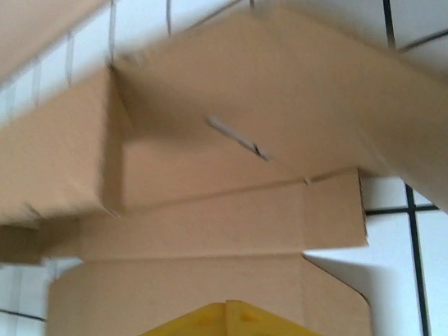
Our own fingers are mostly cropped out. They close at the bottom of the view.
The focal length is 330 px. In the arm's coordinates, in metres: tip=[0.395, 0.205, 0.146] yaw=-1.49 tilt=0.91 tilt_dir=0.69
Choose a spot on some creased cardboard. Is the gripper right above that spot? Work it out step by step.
Creased cardboard: pixel (203, 222)
Where the gripper would land: (354, 297)
Offset right in the image ≈ -0.115 m
Offset up in the image ≈ 0.061 m
Image right, in the arm's axes = (cos(yaw), sin(yaw)) = (cos(-1.49), sin(-1.49)) = (0.081, -0.997)
Image up, in the arm's axes = (-sin(yaw), cos(yaw)) = (0.997, 0.081)
Move = offset right * image right + offset up * image up = -0.115 * (0.081, -0.997) + 0.061 * (0.997, 0.081) = (0.052, 0.120) m
Target = tip + move = (0.395, 0.205) + (0.052, 0.120) = (0.447, 0.325) m
Length of the move = sqrt(0.052^2 + 0.120^2) = 0.131 m
Lined up (within 0.02 m)? 0.131 >= 0.02, so no
